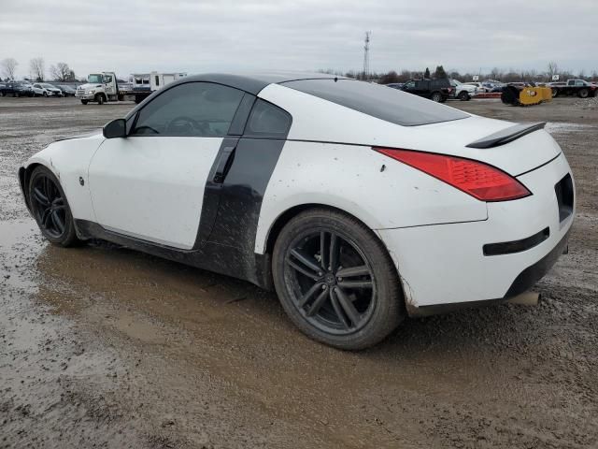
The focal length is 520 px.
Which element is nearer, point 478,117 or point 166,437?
point 166,437

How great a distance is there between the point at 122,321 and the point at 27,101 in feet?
153

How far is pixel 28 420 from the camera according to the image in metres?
2.21

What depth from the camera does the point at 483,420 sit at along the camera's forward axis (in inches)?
86.0

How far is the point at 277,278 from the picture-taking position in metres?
2.93

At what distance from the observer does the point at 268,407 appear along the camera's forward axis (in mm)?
2303

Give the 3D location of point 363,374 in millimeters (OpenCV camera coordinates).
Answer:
(317, 732, 2555)

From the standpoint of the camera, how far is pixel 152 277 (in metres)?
3.82

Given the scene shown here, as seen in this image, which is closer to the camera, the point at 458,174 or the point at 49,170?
the point at 458,174

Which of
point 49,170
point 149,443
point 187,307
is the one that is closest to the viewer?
point 149,443

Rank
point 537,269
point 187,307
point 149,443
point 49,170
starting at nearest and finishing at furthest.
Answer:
1. point 149,443
2. point 537,269
3. point 187,307
4. point 49,170

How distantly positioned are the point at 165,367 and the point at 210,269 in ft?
2.54

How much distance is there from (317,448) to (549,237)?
1457 millimetres

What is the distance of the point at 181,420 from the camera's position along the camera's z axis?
2207 mm

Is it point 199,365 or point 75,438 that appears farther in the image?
point 199,365

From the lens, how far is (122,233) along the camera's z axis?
3707mm

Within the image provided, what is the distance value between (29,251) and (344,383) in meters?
3.21

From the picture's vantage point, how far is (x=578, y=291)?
3.42 metres

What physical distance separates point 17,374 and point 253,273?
4.24ft

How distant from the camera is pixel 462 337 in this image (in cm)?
290

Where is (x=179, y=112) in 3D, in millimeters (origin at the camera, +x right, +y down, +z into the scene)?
(-795, -745, 3494)

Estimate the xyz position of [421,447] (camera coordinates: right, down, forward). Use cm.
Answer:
(48, 87, 203)

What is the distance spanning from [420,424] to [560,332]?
1225 mm
